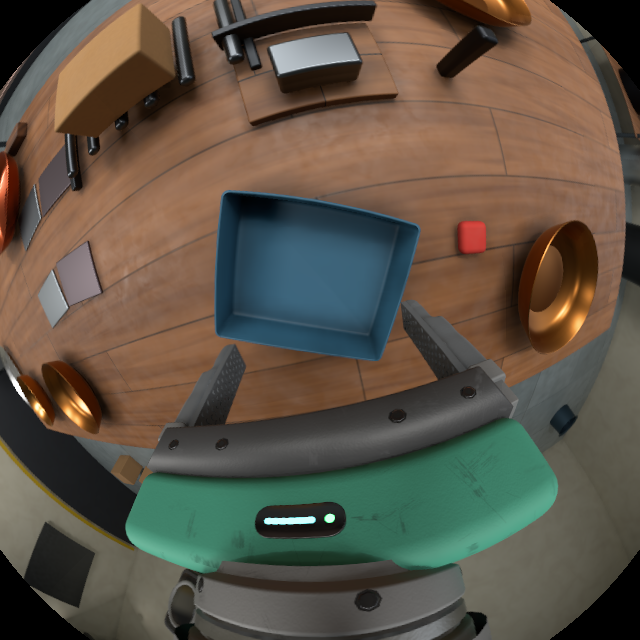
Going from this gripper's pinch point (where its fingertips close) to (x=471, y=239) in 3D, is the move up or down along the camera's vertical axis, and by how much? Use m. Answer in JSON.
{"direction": "up", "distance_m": 0.126}

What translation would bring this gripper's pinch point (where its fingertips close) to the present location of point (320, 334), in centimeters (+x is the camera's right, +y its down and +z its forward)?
(0.2, 1.0, 18.7)

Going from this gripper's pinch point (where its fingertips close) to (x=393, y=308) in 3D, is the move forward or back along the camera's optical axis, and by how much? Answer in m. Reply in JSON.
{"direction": "forward", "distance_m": 0.130}

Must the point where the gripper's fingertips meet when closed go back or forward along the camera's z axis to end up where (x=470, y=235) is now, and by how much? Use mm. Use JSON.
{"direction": "forward", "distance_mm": 124}

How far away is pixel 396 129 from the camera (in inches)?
9.23

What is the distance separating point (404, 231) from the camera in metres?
0.273

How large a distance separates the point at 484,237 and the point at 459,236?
0.139ft

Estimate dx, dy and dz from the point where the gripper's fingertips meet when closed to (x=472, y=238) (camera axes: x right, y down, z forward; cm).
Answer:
(21.9, -12.7, 12.5)

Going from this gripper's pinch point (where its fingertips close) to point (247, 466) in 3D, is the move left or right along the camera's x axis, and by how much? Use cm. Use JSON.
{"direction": "left", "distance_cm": 1.8}

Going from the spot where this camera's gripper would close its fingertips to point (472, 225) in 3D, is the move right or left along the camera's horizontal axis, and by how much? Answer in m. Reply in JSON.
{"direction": "right", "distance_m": 0.218}

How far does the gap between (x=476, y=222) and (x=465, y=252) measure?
0.162ft

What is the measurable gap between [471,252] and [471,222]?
44 mm

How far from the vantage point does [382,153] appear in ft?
0.825

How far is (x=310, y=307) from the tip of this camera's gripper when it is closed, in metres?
0.193

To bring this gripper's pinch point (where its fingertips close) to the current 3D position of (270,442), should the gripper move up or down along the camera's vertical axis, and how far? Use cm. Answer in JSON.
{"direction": "down", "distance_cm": 2.2}

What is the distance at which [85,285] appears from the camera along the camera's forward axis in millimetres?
308

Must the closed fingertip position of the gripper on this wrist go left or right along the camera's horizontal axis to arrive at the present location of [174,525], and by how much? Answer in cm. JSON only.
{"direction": "left", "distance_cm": 3.4}

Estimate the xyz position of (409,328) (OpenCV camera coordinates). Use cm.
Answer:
(5.4, 0.5, 13.5)

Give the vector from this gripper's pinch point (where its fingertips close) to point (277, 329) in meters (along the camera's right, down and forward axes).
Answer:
(-0.059, 0.003, 0.177)

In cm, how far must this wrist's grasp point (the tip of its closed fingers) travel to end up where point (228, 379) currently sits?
6.3
